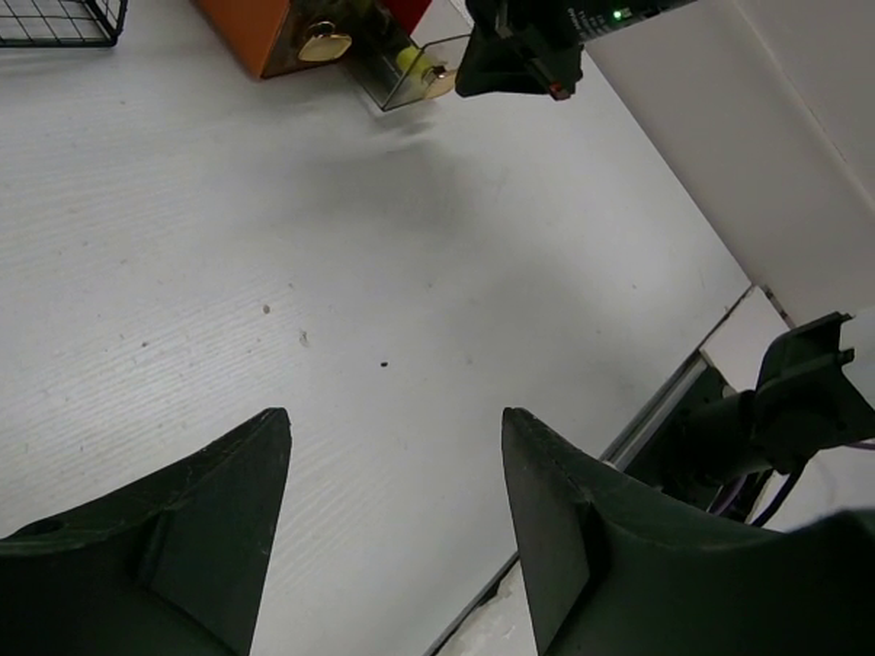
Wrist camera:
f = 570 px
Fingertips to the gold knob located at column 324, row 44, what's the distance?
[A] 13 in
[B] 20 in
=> [A]
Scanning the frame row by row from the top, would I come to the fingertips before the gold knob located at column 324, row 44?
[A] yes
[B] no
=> [B]
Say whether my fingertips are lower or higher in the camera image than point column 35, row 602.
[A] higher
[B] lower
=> [A]
